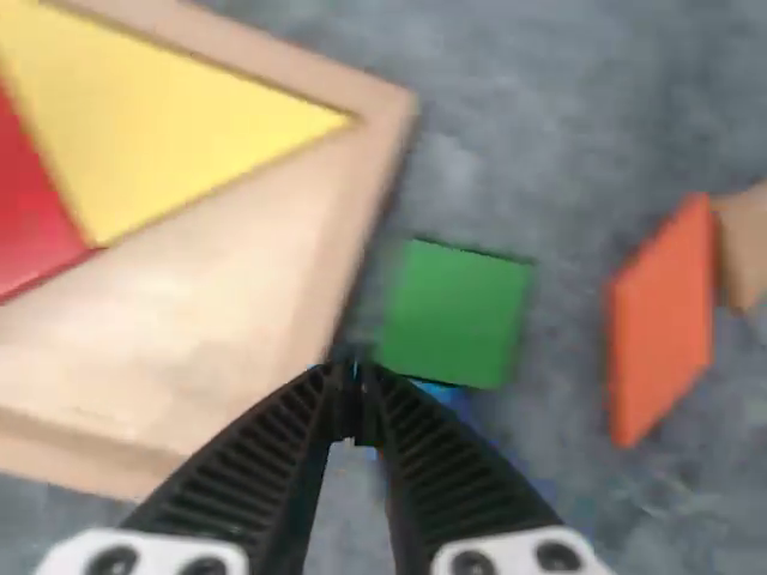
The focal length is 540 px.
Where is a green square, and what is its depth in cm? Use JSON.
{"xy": [456, 314], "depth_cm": 14.4}
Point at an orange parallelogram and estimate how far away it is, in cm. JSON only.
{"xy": [659, 325], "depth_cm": 15.0}
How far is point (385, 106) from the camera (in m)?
0.14
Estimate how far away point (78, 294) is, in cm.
14.2
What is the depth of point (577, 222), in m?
0.15
